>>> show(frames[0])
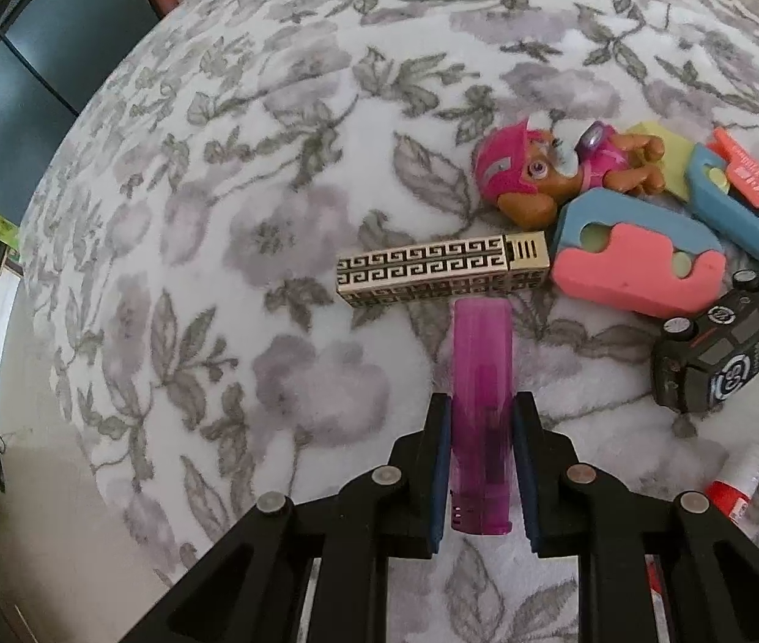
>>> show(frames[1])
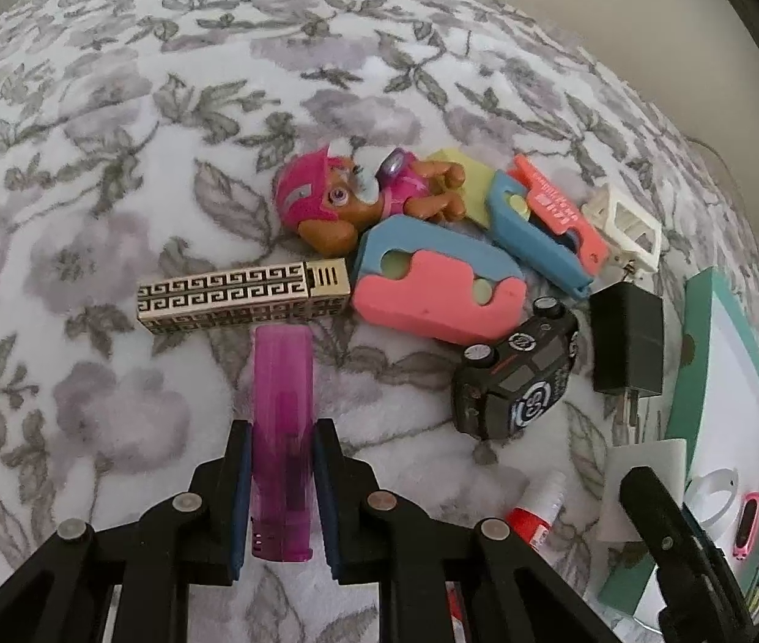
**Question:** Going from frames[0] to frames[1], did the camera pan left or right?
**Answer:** right

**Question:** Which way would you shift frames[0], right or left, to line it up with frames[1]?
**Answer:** left

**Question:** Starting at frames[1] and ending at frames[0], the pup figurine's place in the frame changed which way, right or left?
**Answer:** right

